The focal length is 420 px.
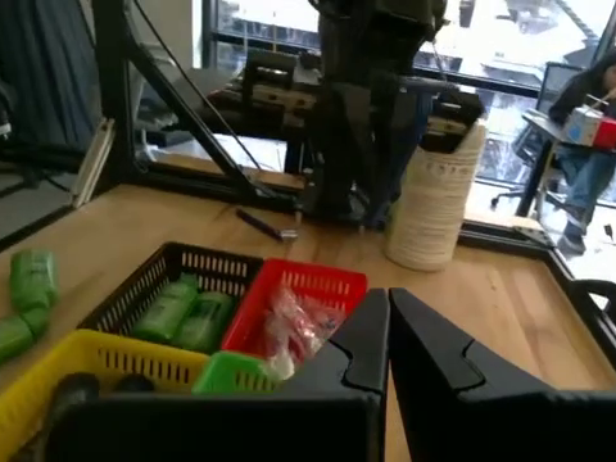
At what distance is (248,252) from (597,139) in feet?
7.241

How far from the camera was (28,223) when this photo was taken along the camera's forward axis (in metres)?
0.570

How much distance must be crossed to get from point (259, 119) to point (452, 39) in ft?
10.784

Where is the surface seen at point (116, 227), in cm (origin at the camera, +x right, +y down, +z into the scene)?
(-25.7, -0.4, 59.0)

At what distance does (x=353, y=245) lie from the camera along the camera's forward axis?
0.626 meters

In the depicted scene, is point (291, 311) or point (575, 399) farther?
point (291, 311)

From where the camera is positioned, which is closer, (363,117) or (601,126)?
(363,117)

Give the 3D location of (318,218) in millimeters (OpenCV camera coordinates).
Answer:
(20, -20, 690)

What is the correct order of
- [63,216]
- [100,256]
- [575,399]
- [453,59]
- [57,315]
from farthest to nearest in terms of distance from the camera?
[453,59], [63,216], [100,256], [57,315], [575,399]

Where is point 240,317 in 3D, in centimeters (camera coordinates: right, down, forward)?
(-5.7, 7.5, 36.8)

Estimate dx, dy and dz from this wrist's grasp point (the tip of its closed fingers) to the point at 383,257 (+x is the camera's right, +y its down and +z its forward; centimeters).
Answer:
(8.9, 2.0, 49.7)

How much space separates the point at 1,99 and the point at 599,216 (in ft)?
12.095

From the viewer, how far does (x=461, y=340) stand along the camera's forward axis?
7.1cm

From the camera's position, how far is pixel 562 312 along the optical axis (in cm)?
52.2

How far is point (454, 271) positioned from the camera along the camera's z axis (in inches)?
23.17

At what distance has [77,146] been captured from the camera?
2.565 feet

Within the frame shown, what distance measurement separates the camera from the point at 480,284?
0.563 metres

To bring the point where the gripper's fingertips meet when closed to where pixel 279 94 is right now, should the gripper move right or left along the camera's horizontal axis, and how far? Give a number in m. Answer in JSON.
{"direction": "left", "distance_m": 0.042}

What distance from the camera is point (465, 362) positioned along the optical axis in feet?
0.208

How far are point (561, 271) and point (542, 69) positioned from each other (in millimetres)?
3044

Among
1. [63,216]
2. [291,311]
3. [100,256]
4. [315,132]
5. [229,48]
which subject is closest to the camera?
[315,132]

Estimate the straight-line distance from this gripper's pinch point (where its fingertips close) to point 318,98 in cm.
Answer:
21.3

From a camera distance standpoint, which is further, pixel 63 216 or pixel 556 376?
pixel 63 216

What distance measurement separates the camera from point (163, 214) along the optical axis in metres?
0.642

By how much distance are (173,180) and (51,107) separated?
7.486ft

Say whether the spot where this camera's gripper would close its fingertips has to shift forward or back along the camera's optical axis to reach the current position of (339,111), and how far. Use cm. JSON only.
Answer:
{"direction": "forward", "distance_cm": 17.4}

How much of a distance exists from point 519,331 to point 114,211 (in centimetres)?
57.5
